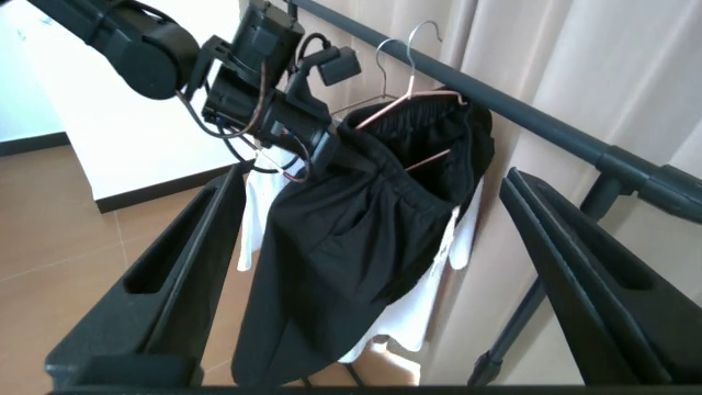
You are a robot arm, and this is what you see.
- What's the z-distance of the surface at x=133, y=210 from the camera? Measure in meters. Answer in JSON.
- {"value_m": 1.808}
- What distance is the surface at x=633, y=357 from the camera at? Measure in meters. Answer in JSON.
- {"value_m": 0.075}
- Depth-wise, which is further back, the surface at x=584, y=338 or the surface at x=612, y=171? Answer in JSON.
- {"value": "surface at x=612, y=171"}
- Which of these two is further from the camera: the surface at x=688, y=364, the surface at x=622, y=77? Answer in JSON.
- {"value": "surface at x=622, y=77"}
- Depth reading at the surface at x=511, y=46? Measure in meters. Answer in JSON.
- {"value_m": 0.604}
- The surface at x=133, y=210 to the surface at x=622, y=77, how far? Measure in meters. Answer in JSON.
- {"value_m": 2.010}
